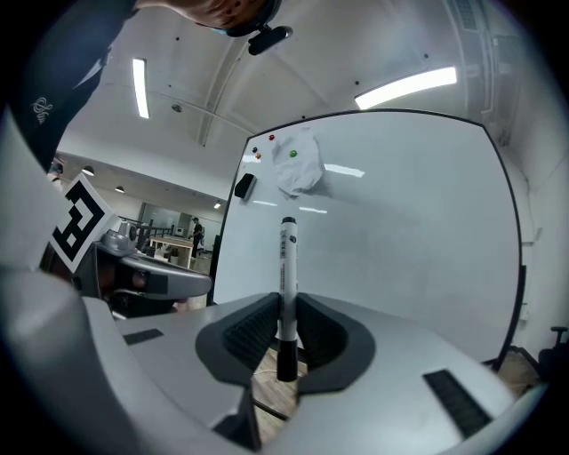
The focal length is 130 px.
What's the distance to the spot at (184,173) from the camera position?
2.78 m

What distance is the spot at (271,263) from the camera at?
0.45 m

How far into the scene is the spot at (293,182), counting from the camera?
0.47 m

How far apart are the spot at (180,175) and the spot at (271,263) in real space, point to point?
3.70 m

Which one is more distant from the lens: the spot at (209,207) or the spot at (263,227)?
the spot at (209,207)

How far does the camera sit from the spot at (180,175)?
2.73 m

What depth would a depth sensor at the camera report for the spot at (220,116)?
1.81 m

Tell me the distance between the spot at (263,227) and the spot at (293,182).
0.20 m

